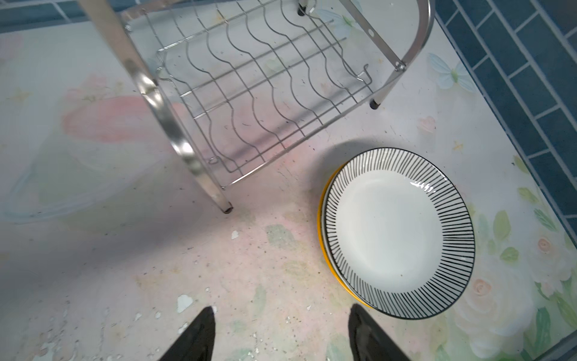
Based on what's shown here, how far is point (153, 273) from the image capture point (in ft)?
0.84

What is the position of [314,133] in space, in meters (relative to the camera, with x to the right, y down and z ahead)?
(0.053, -0.092, 0.331)

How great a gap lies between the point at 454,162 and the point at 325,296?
31.5 cm

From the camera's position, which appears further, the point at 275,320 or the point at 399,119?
the point at 399,119

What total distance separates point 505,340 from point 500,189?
22.3cm

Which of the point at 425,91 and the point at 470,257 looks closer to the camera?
the point at 470,257

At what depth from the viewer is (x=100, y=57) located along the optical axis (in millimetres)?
317

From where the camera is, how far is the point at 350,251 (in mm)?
291

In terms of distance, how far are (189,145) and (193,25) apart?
312 mm

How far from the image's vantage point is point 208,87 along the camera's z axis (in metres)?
0.33

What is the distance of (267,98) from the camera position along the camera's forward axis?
0.34 m

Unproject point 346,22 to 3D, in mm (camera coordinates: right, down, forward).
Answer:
(127, -314, 398)

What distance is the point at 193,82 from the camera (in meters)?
0.33

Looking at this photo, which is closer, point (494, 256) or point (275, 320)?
point (275, 320)

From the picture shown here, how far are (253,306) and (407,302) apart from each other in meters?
0.19

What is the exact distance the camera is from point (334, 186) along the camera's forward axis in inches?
10.69

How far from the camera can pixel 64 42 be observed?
31.5cm

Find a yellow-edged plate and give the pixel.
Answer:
[322,218]
